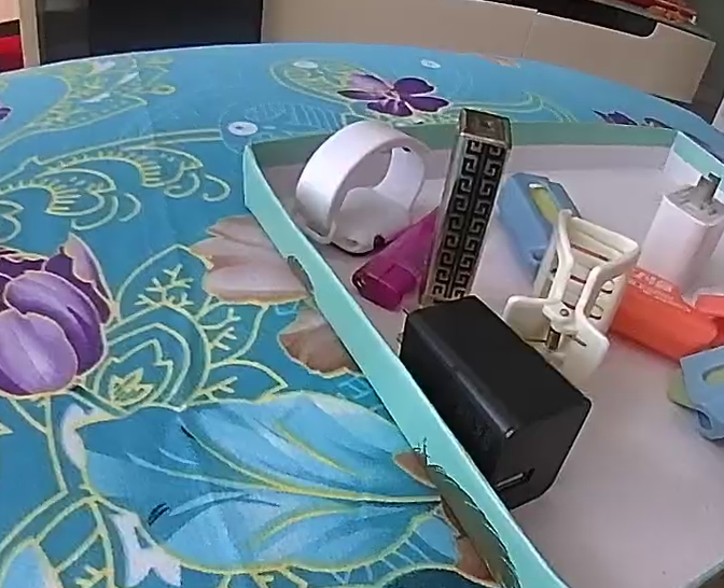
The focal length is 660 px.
i need the depth for pixel (306, 17) -> 132.9cm.
pixel (460, 159) vs pixel (133, 296), which is further away -> Pixel (133, 296).
If I drew a straight line from pixel (306, 17) to pixel (66, 184), how long would it be? -> 117.1cm.
the camera and pixel (608, 135) more than 23cm apart? Reply YES or NO. -> YES.
Estimate how far from the lens pixel (142, 65) is. -> 39.9cm.
How long would a straight line from pixel (142, 65) to pixel (460, 159) be? -> 28.5cm.
Distance of pixel (159, 251) from the lens? -> 26.0cm.
